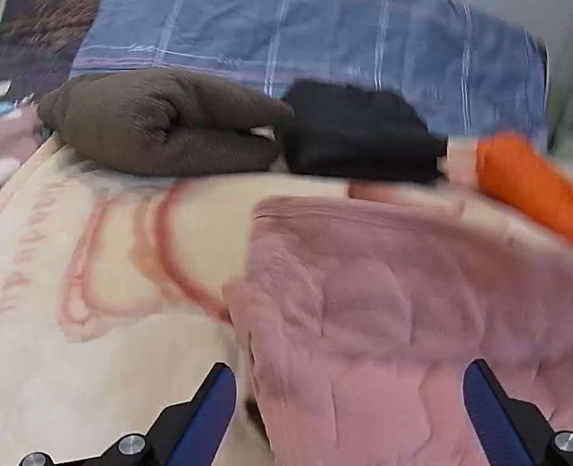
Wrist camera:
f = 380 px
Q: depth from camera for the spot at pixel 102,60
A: I'd estimate 34.5 inches.
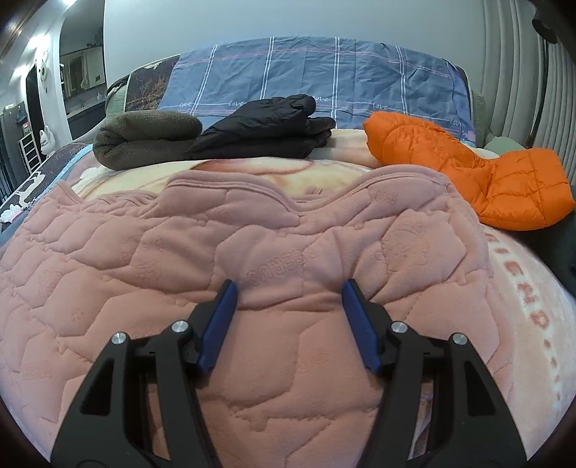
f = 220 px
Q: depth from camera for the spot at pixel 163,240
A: I'd estimate 4.3 inches.
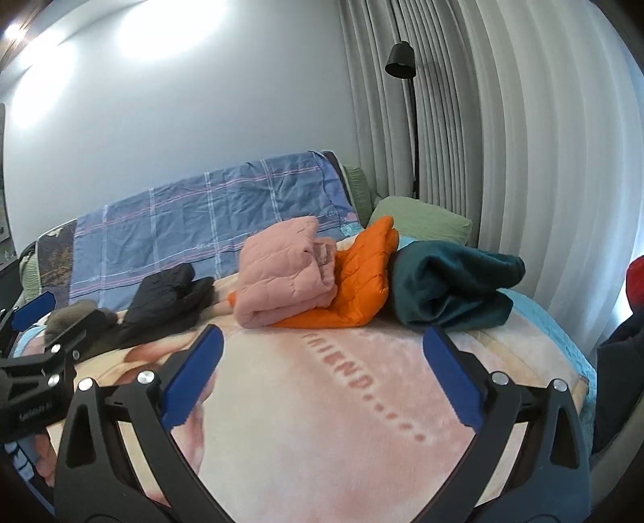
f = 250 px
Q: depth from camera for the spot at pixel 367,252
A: I'd estimate 19.4 inches.
